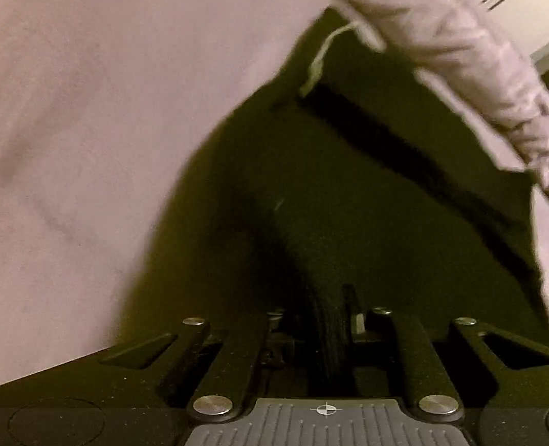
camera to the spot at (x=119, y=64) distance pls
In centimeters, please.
27.2 centimetres from the camera.

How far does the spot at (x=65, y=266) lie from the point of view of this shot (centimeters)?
Approximately 20.3 centimetres.

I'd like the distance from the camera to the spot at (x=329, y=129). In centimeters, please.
37.1 centimetres or so.

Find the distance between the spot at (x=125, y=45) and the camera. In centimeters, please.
It's about 28.2 centimetres away.

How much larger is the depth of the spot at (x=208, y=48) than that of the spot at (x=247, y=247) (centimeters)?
It's 6.9 centimetres deeper.

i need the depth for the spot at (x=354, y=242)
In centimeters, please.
32.8 centimetres from the camera.

